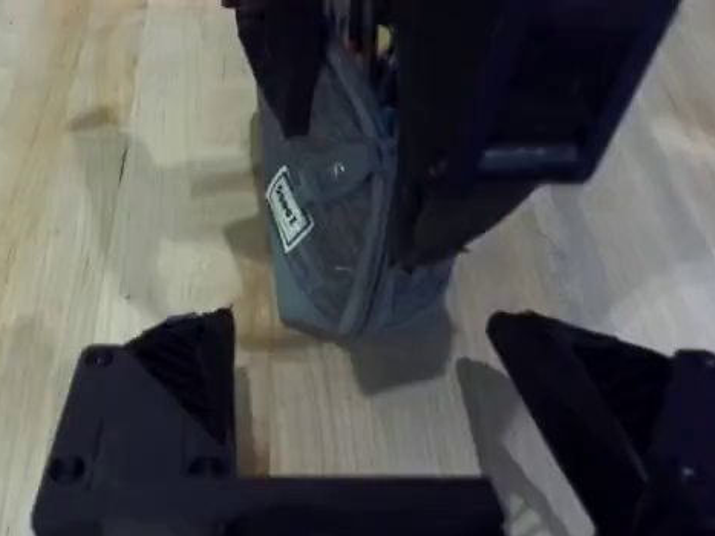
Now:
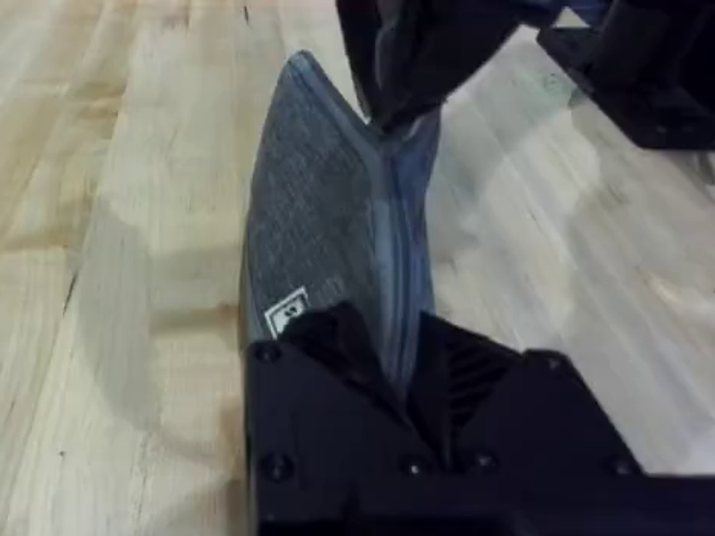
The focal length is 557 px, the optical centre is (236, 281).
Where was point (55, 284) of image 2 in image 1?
[110, 159]
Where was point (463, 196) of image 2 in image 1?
hidden
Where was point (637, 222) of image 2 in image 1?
[684, 44]
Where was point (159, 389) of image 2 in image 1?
[200, 243]
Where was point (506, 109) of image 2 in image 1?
out of view
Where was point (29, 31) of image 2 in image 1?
out of view
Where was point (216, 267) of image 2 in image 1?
[247, 131]
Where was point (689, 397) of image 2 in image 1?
[684, 224]
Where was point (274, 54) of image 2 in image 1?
out of view
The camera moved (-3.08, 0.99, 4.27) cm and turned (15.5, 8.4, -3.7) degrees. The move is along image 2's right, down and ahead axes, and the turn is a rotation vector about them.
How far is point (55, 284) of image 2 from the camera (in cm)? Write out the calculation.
In image 1: (110, 159)
Lens distortion: small
Without the rotation = (110, 159) rotated by (-15.5, -8.4, 3.7) degrees = (28, 299)
Shift in x = 28 - 55 = -27 px
Pixels from centre = 28 - 236 = -208 px
Depth = (focal length × move right - pixels from centre × move ahead) / shift = (557 × (-3.08) - (-208) × 4.27) / (-27) = (-1715.56 - (-888.16)) / (-27) = -827.4 / (-27) = 30.6 cm
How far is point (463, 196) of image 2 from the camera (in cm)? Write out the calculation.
In image 1: hidden, so can't triangulate
Depth ≈ 35.9 cm
